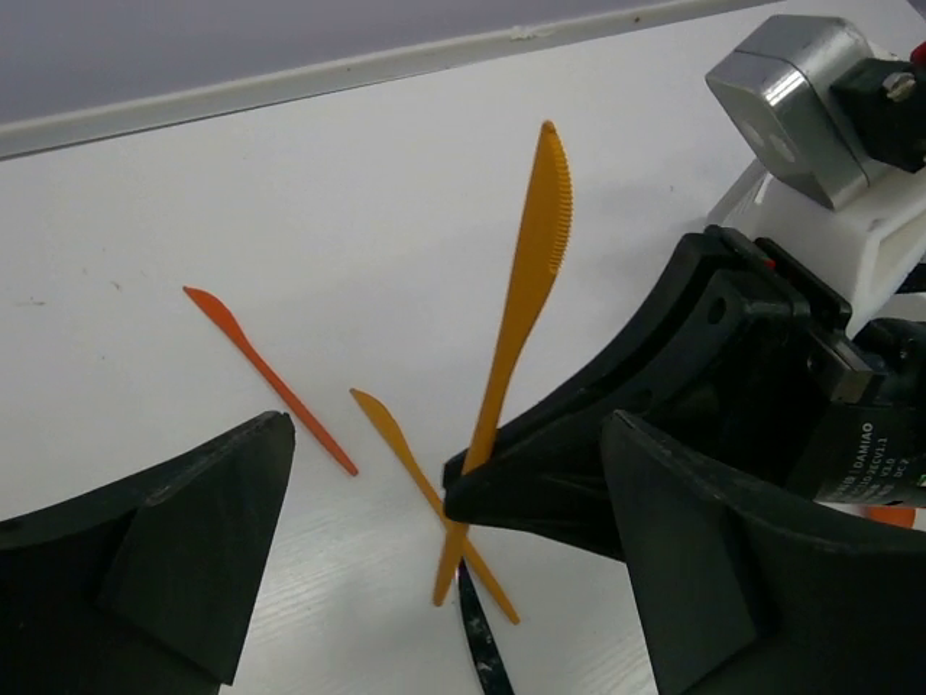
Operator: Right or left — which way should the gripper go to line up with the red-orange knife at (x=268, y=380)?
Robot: Left
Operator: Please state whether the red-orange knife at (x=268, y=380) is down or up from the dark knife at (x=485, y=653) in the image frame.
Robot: Up
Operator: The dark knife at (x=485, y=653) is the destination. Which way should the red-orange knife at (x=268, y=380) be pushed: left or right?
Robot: Right
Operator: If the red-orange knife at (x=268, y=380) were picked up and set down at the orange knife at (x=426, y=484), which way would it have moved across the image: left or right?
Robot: Right
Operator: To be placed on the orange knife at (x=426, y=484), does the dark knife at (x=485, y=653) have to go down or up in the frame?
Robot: Up
